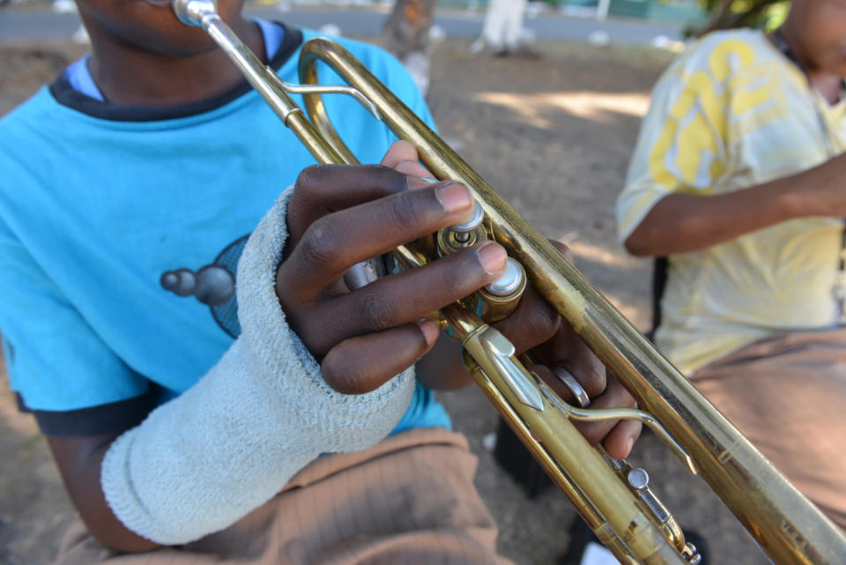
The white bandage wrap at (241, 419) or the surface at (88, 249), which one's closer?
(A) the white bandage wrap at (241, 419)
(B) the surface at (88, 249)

(A)

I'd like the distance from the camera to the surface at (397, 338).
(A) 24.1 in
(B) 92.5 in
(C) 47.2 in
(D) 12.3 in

(D)

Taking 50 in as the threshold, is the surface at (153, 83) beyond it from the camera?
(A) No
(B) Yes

(A)

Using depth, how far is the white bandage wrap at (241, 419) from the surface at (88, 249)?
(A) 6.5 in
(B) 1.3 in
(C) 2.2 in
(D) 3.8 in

(A)

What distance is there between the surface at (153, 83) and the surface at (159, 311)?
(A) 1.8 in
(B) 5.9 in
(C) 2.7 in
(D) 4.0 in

(B)

